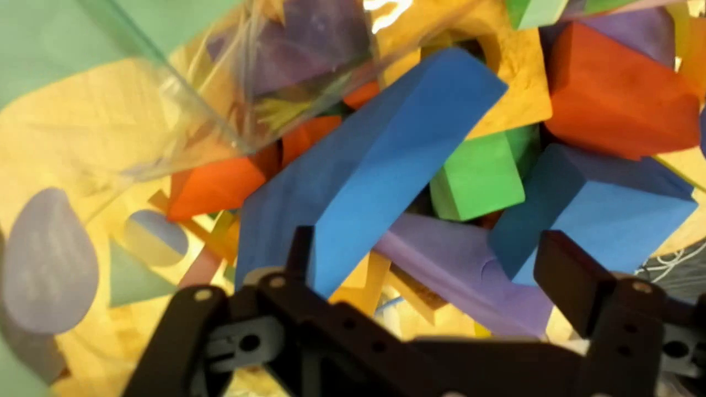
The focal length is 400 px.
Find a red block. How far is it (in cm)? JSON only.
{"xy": [618, 100], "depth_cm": 19.6}
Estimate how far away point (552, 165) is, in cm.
21.7
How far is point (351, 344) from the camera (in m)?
0.083
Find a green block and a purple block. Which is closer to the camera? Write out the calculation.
Green block: pixel (480, 178), depth ≈ 21.5 cm
Purple block: pixel (458, 264), depth ≈ 24.8 cm
Depths: 21.5 < 24.8
Answer: green block
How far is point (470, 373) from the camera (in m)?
0.084
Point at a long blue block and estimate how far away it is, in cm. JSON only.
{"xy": [375, 160], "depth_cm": 16.1}
